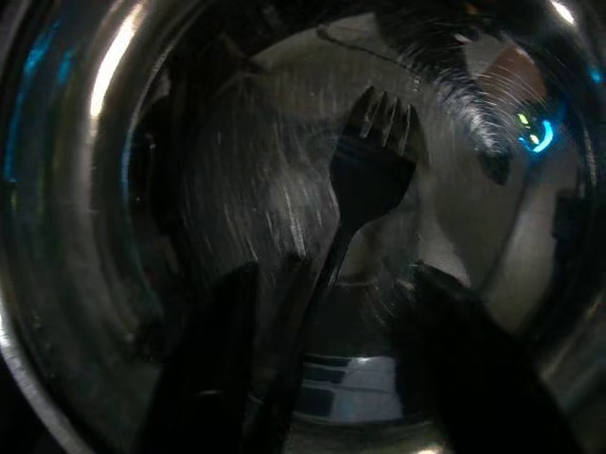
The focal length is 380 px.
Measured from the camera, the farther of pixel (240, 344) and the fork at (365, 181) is the fork at (365, 181).
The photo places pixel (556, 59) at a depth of 10.8 centimetres.
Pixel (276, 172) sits 11.8 centimetres from the camera.
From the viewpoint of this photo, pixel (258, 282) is 10.1 centimetres away.
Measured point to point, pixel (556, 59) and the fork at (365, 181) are 6.3 centimetres apart.
